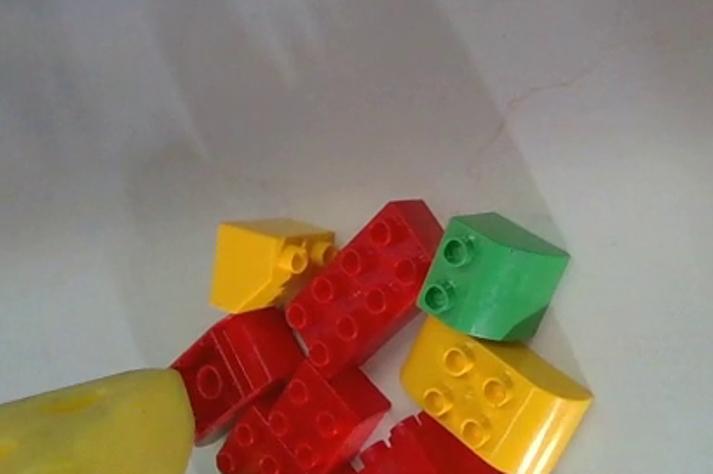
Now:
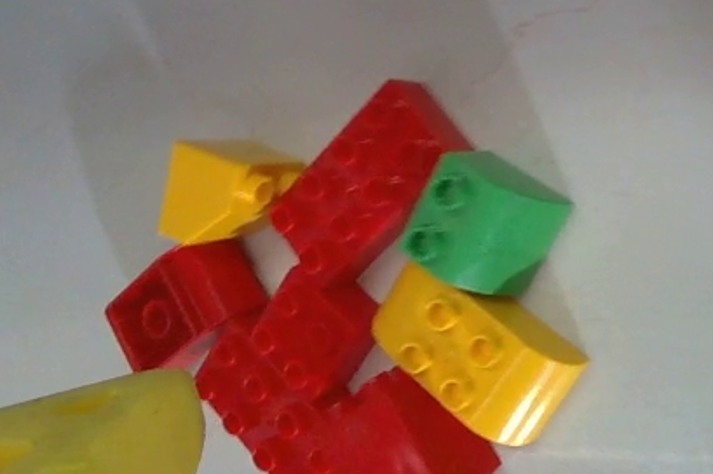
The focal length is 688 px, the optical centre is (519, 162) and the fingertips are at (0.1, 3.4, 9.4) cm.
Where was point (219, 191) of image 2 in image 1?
[261, 263]
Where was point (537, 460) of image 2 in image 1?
out of view
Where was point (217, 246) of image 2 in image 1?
[261, 314]
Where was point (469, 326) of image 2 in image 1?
[483, 370]
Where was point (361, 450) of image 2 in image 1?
out of view
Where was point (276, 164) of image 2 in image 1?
[308, 235]
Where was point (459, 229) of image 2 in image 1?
[468, 282]
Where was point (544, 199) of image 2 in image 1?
[543, 252]
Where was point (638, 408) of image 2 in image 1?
[641, 438]
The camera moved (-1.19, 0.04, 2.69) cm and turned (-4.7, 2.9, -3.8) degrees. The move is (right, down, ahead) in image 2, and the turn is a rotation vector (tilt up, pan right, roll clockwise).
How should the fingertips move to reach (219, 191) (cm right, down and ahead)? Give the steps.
Same point in image 1: (261, 263)
Lens distortion: small
With the camera's turn undone = (261, 263) rotated by (4.7, -2.9, 3.8) degrees = (218, 189)
Disparity in y = 189 - 191 = -2 px, too small to triangulate
Estimated depth ~ 21.0 cm
Right of the camera = (x - centre x) * depth / focal length = (219 - 519) * 21.0 / 688 = -9.2 cm
Down from the camera = (y - centre y) * depth / focal length = (191 - 162) * 21.0 / 688 = 0.9 cm
Offset = (right, down, depth) - fingertips = (-9.2, 0.9, 21.0) - (0.1, 3.4, 9.4) = (-9.3, -2.5, 11.6) cm
If I closed now, would that point be between the fingertips? no
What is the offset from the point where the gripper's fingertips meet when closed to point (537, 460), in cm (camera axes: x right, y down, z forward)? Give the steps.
Same point in image 1: out of view, so can't triangulate
Estimated depth ~ 20.6 cm
Right of the camera = (x - centre x) * depth / focal length = (537 - 519) * 20.6 / 688 = 0.5 cm
Down from the camera = (y - centre y) * depth / focal length = (460 - 162) * 20.6 / 688 = 8.9 cm
Offset = (right, down, depth) - fingertips = (0.5, 8.9, 20.6) - (0.1, 3.4, 9.4) = (0.4, 5.5, 11.2) cm
If I closed now, would that point be between the fingertips? no
